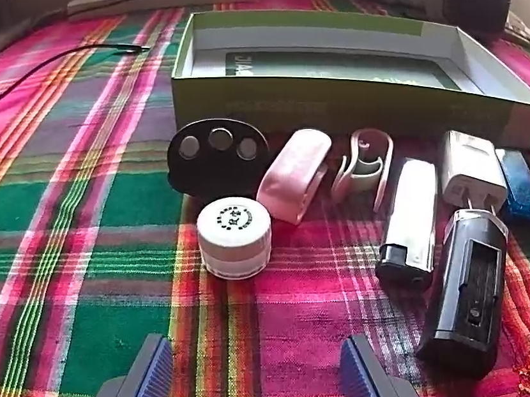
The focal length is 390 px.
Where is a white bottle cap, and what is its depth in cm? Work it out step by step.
Position in the image: (232, 227)
Endpoints: (233, 197), (235, 279)
Size in the image = √((235 - 233)² + (279 - 197)²) = 82 px
True size ≈ 3.1 cm
Distance from the camera = focal length · true size / size in the image = 390 · 3.1 / 82 = 14.7 cm
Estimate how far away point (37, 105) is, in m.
0.250
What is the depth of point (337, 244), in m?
0.158
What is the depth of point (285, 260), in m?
0.153
